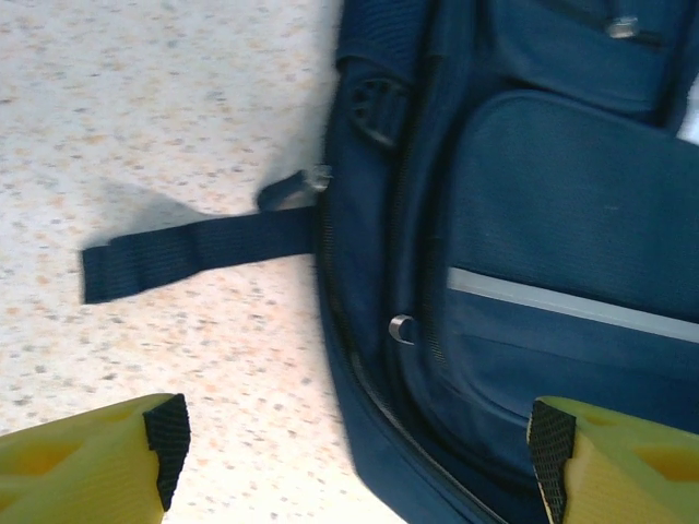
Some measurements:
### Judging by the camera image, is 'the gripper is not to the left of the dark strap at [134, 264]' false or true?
True.

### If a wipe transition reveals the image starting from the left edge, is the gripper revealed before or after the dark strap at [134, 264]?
After.

